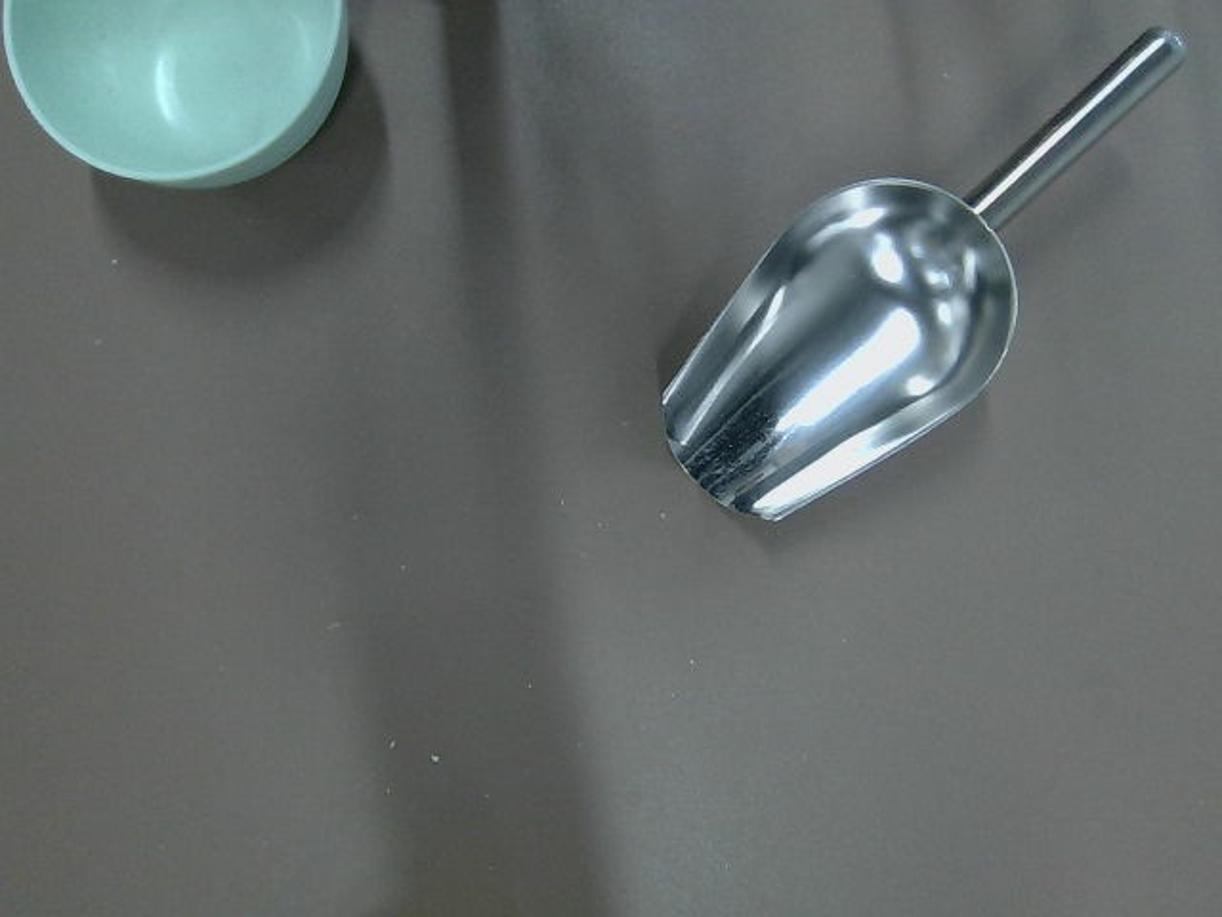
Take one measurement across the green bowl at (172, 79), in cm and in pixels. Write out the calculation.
True size ~ 12.0 cm
Edges: (20, 94), (338, 94)
Apparent size = 338 - 20 = 318 px
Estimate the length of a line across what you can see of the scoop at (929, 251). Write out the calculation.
True size ~ 8.2 cm
Edges: (860, 182), (1012, 333)
Apparent size = sqrt((1012 - 860)**2 + (333 - 182)**2) = 214 px
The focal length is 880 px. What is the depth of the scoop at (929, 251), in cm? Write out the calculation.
Distance = focal length * true size / apparent size = 880 * 8.2 / 214 = 33.7 cm
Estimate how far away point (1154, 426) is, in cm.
37.5
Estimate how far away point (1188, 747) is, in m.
0.37
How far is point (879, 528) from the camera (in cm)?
37.9
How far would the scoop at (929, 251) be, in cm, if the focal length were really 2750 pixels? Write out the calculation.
Distance = focal length * true size / apparent size = 2750 * 8.2 / 214 = 105.4 cm
